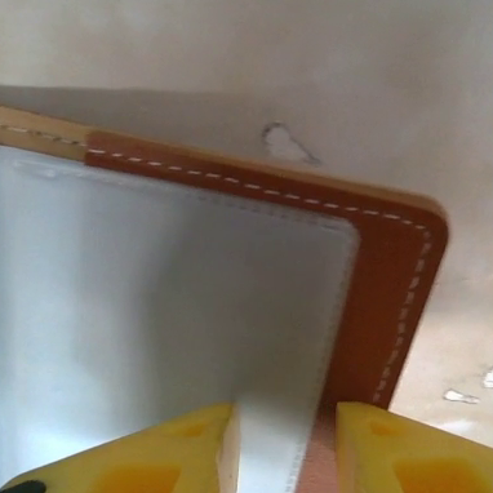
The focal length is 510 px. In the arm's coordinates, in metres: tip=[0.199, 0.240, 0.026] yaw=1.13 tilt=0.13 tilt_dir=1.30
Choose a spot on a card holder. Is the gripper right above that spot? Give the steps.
Card holder: at (158, 280)
Going straight down, the gripper lands at: (285, 408)
Offset right in the picture ≈ -0.021 m
Offset up in the picture ≈ 0.026 m
Picture right, in the arm's axes = (cos(yaw), sin(yaw)) = (cos(1.13), sin(1.13)) = (0.427, 0.904)
Picture up, in the arm's axes = (-sin(yaw), cos(yaw)) = (-0.904, 0.427)
Move = offset right × picture right + offset up × picture up = -0.021 × (0.427, 0.904) + 0.026 × (-0.904, 0.427) = (-0.032, -0.008) m
New position = tip + move = (0.199, 0.240) + (-0.032, -0.008) = (0.167, 0.232) m
Length of the move = √((-0.032)² + (-0.008)²) = 0.033 m
Lined up (within 0.02 m)? 0.033 ≥ 0.02, so no
